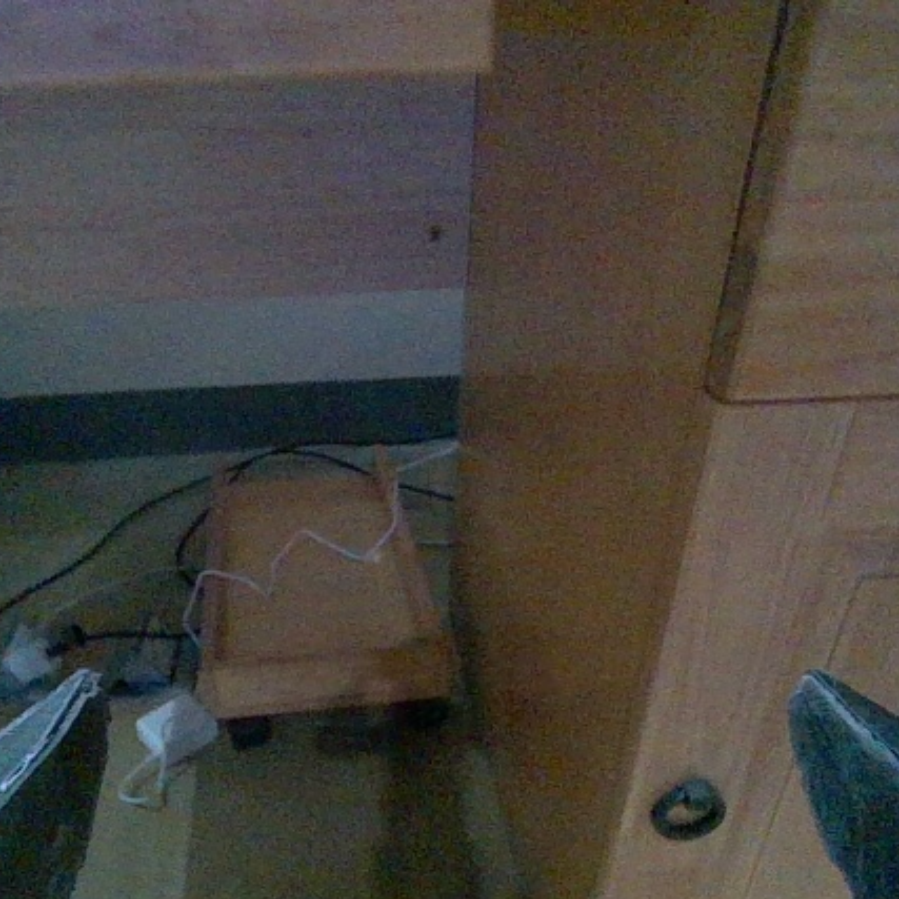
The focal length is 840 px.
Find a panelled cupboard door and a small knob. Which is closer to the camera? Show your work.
Panelled cupboard door: pixel (878, 634), depth ≈ 41.4 cm
Small knob: pixel (687, 805), depth ≈ 46.9 cm
Compare the depths: 41.4 < 46.9
Closer to the camera: panelled cupboard door
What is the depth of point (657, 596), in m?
0.411
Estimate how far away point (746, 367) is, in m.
0.328
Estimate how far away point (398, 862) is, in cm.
86.4
